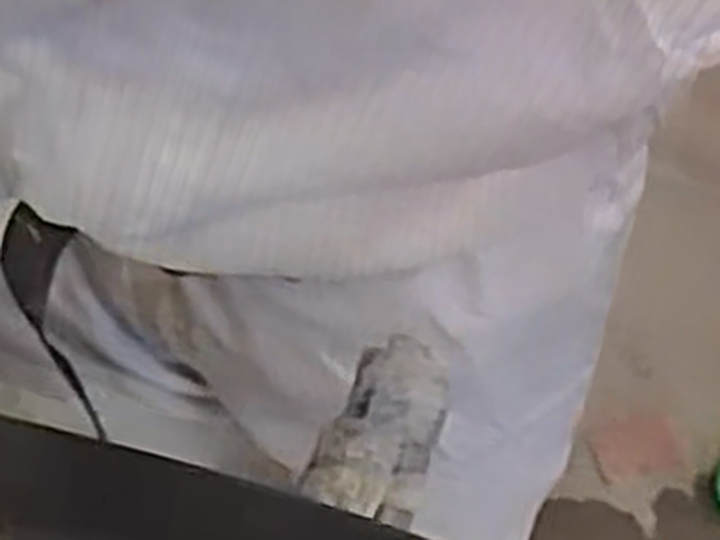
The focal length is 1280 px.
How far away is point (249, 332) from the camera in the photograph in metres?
0.559

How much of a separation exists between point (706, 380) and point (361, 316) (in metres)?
1.082

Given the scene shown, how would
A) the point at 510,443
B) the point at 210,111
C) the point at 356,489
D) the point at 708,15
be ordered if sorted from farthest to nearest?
the point at 510,443 → the point at 356,489 → the point at 210,111 → the point at 708,15

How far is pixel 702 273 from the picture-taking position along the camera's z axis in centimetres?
158.5

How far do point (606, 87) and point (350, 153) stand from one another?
0.092 meters

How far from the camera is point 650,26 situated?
0.333m

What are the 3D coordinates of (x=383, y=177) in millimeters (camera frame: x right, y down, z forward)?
(8, -30, 420)

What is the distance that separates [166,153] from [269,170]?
33 mm

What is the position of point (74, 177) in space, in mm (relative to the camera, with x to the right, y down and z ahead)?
(-95, -31, 435)

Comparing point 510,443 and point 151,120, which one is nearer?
point 151,120

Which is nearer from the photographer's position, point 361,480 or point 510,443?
point 361,480

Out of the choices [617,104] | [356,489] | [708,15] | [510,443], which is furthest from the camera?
[510,443]

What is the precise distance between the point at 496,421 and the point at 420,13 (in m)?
0.356

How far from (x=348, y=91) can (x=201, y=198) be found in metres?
0.074

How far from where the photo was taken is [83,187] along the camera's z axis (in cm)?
43.7

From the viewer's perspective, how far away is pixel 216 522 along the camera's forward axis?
0.341 m

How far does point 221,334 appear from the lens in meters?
0.564

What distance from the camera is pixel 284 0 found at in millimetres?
350

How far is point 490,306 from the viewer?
58.2 cm

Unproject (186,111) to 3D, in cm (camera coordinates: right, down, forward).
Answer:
(-5.3, -4.9, 40.3)

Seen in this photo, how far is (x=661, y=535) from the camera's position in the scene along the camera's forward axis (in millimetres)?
1472

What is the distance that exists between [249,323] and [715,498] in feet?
3.457

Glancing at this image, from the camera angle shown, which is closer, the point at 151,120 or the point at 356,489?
the point at 151,120
